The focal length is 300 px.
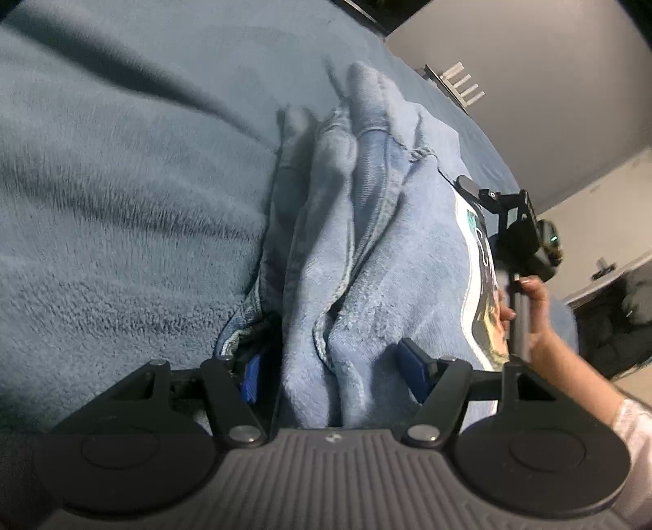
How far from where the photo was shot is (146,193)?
0.123m

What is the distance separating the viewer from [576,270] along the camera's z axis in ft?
6.564

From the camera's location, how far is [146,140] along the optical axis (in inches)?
5.09

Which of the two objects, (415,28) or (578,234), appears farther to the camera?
(578,234)

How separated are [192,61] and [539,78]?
7.755ft

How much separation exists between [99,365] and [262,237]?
0.116 metres

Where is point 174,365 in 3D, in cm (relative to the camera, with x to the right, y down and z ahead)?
(-6.9, 4.2, 11.9)

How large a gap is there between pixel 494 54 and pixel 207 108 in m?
2.124

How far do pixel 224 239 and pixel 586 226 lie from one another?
3086 mm

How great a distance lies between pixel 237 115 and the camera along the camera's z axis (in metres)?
0.187

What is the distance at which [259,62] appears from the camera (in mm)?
243

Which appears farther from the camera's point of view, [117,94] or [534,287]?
[534,287]

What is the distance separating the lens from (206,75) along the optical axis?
0.583 ft

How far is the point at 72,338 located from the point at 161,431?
0.069 metres

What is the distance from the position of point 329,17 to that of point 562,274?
8.682 ft

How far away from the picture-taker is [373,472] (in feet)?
0.159

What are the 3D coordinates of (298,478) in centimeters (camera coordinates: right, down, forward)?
(-0.6, 3.8, 4.7)

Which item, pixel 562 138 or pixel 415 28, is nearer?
pixel 415 28

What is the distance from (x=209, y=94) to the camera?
172 millimetres

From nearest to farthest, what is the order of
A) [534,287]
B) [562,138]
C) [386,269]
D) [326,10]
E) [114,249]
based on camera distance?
1. [114,249]
2. [386,269]
3. [534,287]
4. [326,10]
5. [562,138]

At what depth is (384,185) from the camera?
0.162 m

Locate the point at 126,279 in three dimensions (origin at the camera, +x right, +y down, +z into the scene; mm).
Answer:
(-88, 4, 111)

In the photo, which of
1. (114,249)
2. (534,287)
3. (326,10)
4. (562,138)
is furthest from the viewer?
(562,138)
